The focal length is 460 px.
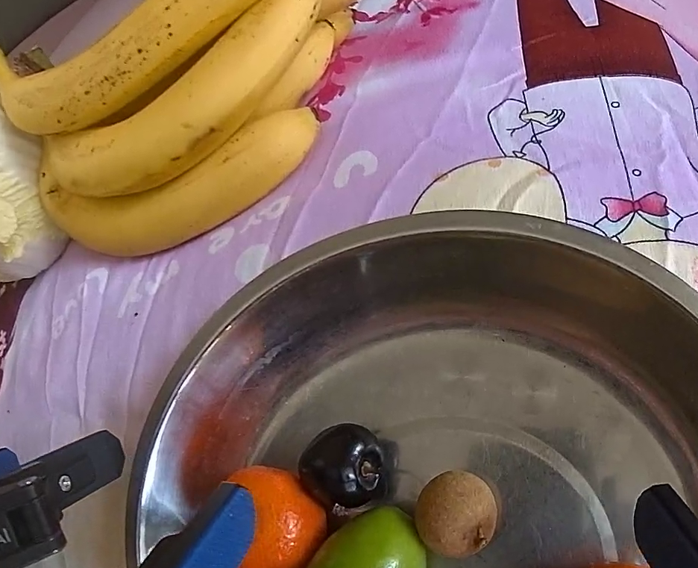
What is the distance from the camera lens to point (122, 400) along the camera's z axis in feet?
0.683

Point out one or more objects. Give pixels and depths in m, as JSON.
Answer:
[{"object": "brown longan", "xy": [456, 513], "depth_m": 0.115}, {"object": "steel bowl", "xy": [693, 303], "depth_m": 0.104}]

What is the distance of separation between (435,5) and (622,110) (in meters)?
0.141

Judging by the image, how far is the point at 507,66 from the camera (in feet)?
0.670

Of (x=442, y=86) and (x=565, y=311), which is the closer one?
(x=565, y=311)

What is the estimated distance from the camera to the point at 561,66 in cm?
19.3

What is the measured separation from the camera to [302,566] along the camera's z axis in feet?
0.415

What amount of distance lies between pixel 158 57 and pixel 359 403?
6.85 inches

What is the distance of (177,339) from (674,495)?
203 mm

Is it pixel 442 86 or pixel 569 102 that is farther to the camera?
pixel 442 86

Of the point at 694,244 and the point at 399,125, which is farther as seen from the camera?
the point at 399,125

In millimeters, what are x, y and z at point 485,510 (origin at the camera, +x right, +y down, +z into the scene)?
(38, 65, 116)

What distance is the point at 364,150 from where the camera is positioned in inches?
8.29

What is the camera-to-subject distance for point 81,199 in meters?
0.224

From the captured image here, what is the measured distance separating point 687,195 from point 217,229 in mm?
217

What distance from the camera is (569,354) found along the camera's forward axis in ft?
0.456

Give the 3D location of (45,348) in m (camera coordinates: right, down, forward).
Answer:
(-0.201, 0.032, 0.250)

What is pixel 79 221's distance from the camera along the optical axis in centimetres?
22.8
